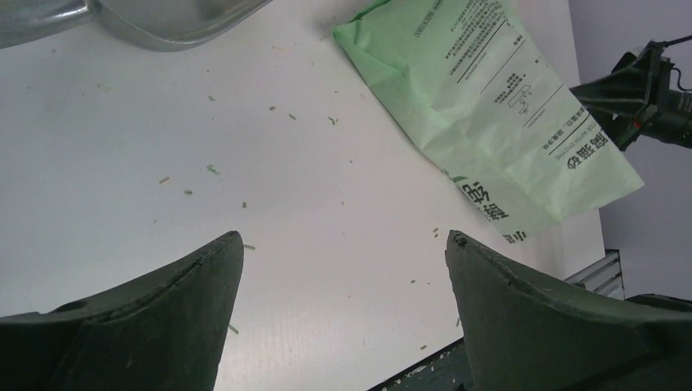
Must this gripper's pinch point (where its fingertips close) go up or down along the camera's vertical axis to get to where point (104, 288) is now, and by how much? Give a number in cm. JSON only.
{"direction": "down", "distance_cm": 3.4}

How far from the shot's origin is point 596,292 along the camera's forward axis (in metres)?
0.620

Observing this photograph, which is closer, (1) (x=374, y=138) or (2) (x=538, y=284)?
(2) (x=538, y=284)

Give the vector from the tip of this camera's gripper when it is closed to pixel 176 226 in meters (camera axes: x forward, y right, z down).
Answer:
(0.071, -0.107, 0.001)

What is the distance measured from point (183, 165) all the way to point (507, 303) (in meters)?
0.207

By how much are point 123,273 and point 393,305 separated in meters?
0.221

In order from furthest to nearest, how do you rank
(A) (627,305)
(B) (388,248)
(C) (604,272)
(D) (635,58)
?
(C) (604,272) → (D) (635,58) → (B) (388,248) → (A) (627,305)

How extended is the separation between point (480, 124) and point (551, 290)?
0.892 feet

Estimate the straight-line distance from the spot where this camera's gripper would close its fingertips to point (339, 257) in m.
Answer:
0.149

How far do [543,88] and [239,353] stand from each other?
324 millimetres

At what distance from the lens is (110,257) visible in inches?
7.81

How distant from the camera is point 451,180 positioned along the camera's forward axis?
1.278ft

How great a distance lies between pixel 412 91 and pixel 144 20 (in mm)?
210

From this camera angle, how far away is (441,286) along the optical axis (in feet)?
1.217

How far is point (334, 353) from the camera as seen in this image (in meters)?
0.283

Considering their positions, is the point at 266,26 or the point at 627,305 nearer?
the point at 627,305

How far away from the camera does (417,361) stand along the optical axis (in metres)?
0.338

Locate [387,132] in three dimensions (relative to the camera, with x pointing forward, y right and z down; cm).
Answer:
(34.2, 3.8, -6.3)

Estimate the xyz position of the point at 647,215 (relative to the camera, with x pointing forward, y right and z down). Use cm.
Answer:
(66.3, 57.3, 3.5)

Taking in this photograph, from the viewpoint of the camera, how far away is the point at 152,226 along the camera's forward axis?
213 mm

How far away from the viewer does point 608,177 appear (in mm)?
313

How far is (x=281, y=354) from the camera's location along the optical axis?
0.255 metres

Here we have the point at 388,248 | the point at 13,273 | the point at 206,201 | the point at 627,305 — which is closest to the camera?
the point at 627,305

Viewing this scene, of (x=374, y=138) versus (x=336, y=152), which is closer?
(x=336, y=152)

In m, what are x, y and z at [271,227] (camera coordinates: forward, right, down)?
(0.260, -0.057, 0.023)

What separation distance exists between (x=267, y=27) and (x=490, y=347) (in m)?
0.268

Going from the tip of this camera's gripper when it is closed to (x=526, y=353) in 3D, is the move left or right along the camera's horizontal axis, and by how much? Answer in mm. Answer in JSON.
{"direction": "right", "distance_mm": 44}
